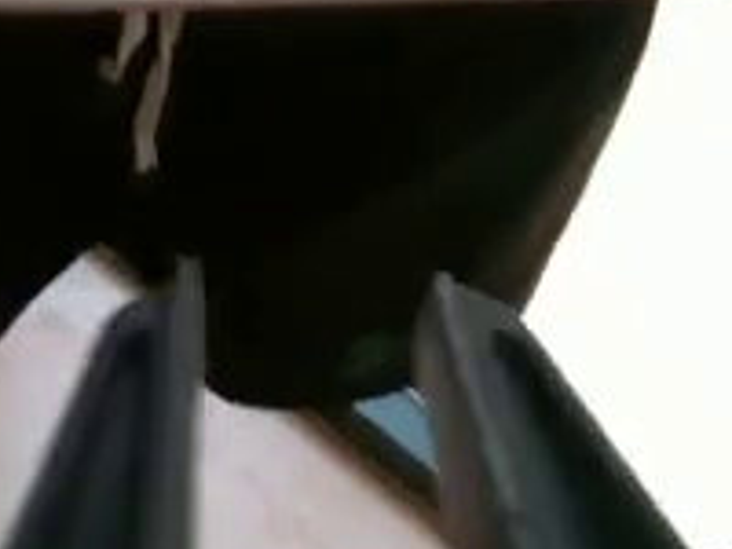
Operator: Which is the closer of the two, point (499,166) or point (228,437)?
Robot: point (499,166)
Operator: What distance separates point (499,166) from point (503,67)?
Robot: 6.1 centimetres
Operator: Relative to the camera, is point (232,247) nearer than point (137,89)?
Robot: no
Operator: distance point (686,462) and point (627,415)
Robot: 8.5 centimetres
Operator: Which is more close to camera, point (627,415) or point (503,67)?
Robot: point (503,67)
